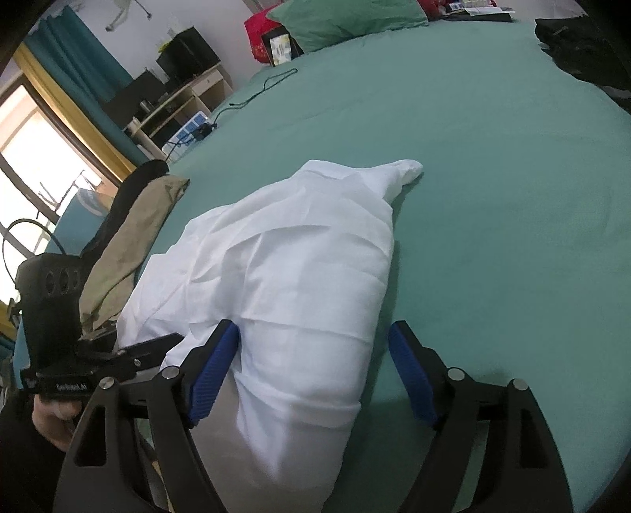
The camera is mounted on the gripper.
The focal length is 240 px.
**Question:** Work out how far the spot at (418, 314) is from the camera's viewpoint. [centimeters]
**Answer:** Close to 11 cm.

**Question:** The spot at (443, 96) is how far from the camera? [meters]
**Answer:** Estimated at 0.19 m.

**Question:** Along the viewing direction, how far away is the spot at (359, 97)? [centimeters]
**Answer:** Estimated at 27 cm.

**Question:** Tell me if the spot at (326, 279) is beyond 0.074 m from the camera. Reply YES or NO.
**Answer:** YES

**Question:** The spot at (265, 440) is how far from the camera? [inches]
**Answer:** I'd estimate 3 in.

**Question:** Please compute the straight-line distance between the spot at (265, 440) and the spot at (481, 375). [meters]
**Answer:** About 0.10 m.

